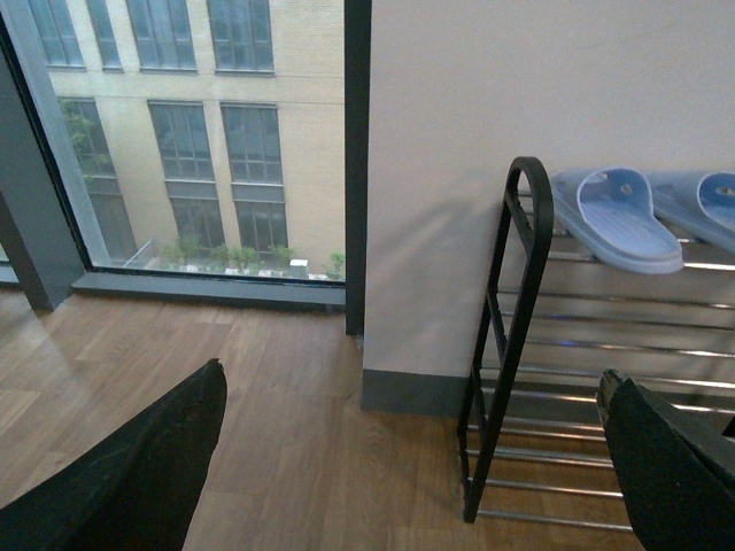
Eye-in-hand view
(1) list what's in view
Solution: A black-framed metal rack, light blue slippers, a wooden floor, a white wall, a large window with a building outside, and two dark gripper fingers.
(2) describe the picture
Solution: An indoor corner with a wood floor and a large window facing a beige brick building, and light blue slippers on a metal rack against a white wall at right, with dark gripper fingers in the foreground.
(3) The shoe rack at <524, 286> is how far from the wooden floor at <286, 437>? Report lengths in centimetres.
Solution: 58.3 cm
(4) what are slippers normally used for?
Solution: They are worn on the feet, usually for walking around indoors.
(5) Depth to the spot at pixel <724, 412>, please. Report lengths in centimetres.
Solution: 69.1 cm
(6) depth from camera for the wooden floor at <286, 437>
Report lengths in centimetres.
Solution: 84.6 cm
